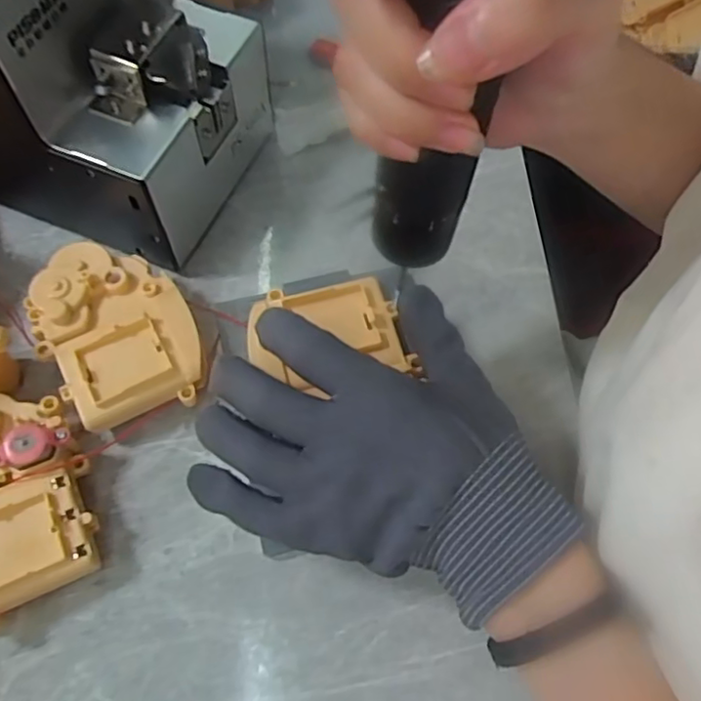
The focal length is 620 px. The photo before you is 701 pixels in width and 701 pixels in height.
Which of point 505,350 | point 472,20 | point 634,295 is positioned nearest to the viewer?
point 472,20

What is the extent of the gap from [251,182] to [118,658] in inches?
10.85

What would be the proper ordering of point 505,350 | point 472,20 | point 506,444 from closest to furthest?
point 472,20 < point 506,444 < point 505,350

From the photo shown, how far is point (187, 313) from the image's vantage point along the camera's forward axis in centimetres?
32.3

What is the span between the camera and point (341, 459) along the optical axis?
0.747ft

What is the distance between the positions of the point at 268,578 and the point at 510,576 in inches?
4.91

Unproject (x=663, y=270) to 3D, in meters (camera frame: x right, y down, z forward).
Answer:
(0.139, -0.035, 0.275)

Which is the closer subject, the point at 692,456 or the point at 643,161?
the point at 692,456

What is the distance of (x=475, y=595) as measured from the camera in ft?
0.747

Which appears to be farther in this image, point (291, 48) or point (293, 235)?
point (291, 48)

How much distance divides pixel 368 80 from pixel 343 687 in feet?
0.813

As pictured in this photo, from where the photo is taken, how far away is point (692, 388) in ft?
0.634

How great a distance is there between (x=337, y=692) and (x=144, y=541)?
0.376 ft

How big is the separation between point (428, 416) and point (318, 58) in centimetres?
31.8

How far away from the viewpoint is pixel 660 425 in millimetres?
202

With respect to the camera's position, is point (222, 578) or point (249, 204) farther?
point (249, 204)

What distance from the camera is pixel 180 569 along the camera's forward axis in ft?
0.970

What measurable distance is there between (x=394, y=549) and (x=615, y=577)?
79 mm

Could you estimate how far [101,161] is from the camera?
0.971 feet

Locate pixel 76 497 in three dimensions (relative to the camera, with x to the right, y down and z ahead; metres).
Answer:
(-0.126, 0.068, 0.285)

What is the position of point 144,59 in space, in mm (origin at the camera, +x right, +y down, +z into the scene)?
(-99, -140, 298)

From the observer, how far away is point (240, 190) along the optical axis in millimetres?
393

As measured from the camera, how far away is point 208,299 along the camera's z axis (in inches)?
14.20
